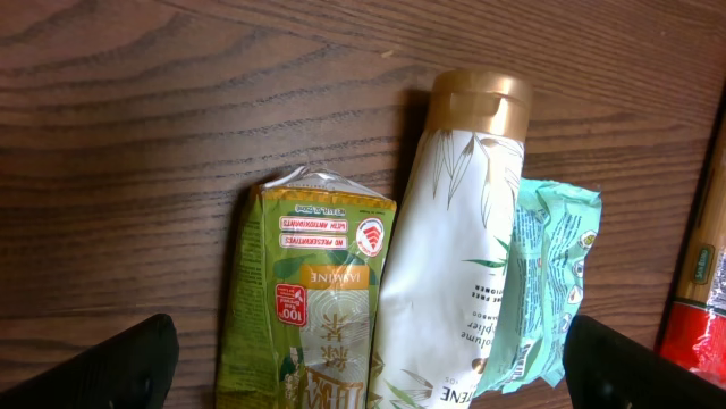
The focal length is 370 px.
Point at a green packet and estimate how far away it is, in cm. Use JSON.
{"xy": [312, 307], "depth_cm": 13.3}
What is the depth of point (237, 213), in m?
0.163
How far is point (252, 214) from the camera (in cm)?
13.4
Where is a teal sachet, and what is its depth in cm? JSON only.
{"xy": [550, 284], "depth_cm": 20.8}
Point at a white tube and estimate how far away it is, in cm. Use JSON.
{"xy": [454, 250], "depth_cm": 16.2}
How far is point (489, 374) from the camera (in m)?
0.189
